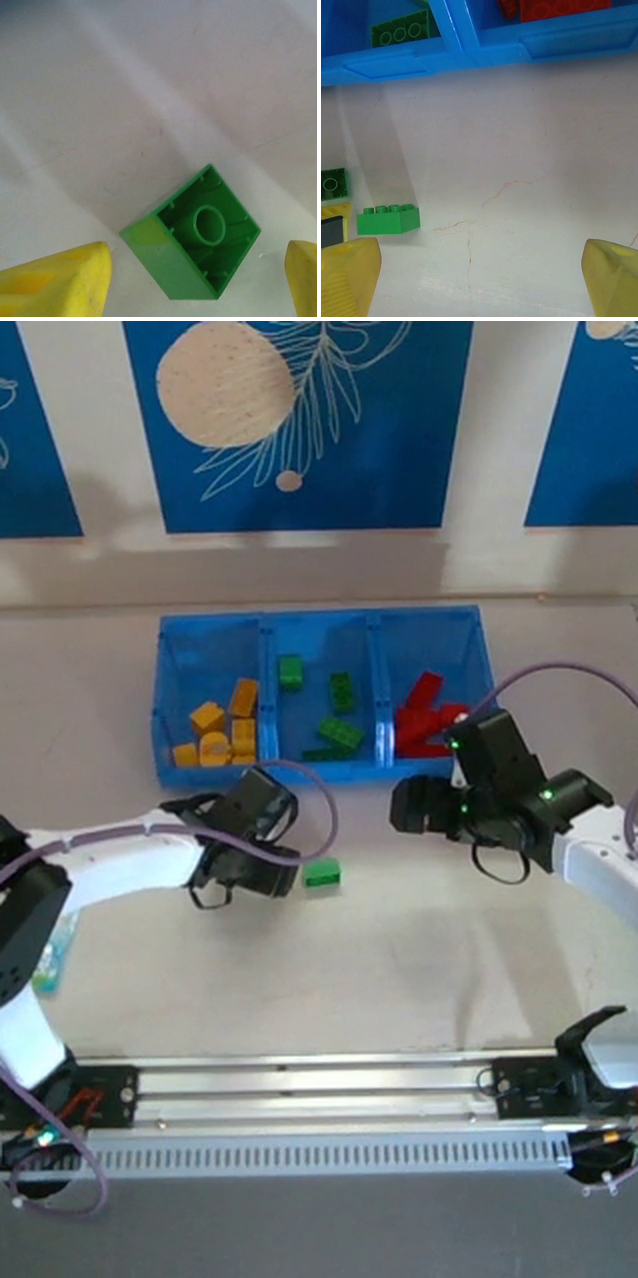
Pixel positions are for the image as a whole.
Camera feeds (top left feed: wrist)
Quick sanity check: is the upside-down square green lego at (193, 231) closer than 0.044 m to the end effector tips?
Yes.
